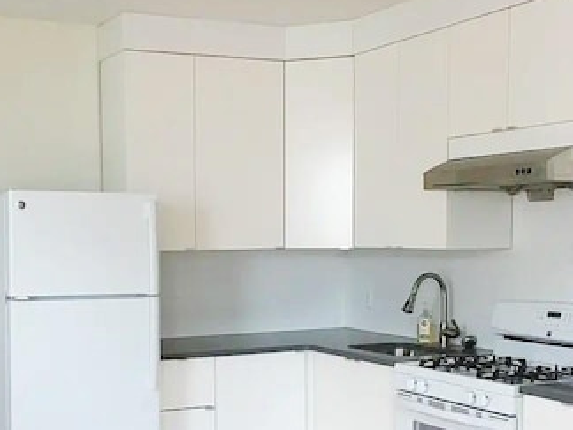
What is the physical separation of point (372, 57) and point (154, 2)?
111 centimetres

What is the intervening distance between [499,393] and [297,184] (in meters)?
1.79

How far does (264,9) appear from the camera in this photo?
15.4 feet

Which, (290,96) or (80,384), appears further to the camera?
(290,96)

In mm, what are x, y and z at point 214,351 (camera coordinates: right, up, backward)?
(-350, -666, -4638)

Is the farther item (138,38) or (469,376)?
(138,38)

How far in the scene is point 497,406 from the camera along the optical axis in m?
3.64

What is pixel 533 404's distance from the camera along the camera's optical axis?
353 centimetres

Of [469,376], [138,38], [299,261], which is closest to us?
[469,376]

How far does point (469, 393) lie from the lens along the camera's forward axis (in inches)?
148

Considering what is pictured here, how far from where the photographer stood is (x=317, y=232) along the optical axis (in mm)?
5035

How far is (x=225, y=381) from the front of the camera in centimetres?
464

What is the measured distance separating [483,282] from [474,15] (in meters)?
1.25

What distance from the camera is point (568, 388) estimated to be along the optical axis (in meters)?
3.52

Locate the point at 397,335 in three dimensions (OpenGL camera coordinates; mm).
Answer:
(595, -651, -5196)

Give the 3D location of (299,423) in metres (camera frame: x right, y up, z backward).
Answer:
(0.07, -1.06, -4.84)

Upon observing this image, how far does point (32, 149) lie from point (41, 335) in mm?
1154

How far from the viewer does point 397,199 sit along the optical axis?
4672mm

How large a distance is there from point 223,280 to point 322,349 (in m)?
0.80

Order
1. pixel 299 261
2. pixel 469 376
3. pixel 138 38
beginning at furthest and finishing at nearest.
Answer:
1. pixel 299 261
2. pixel 138 38
3. pixel 469 376

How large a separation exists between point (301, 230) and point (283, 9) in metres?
1.12

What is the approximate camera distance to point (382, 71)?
4.78 m

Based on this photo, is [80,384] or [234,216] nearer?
[80,384]
